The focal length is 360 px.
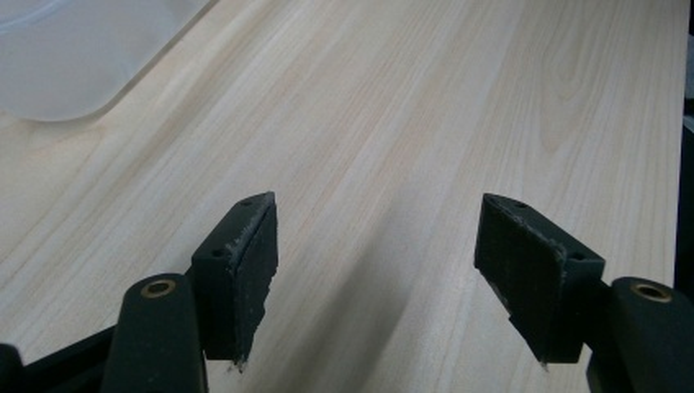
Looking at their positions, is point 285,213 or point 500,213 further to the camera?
point 285,213

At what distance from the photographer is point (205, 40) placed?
6.21 inches

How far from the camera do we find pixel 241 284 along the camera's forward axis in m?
0.067

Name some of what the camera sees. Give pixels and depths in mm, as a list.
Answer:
- tray [58, 66]: 127 mm

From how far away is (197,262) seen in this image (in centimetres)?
6.4

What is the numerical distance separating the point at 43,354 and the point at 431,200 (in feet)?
0.458

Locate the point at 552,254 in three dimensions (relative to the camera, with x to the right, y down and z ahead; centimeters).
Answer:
(4.1, 1.2, 7.0)

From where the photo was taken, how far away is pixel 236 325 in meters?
0.066

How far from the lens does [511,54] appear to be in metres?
0.189

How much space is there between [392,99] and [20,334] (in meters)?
0.158

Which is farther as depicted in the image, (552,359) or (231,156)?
(231,156)

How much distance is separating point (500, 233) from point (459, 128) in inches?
3.42

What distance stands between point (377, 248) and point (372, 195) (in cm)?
2.2

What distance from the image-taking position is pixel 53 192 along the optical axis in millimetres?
122

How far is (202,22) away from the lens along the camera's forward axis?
0.161 meters

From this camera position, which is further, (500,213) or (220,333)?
(500,213)

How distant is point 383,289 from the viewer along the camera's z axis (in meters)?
0.130

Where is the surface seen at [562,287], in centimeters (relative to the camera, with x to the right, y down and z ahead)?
(4.1, 1.7, 6.8)
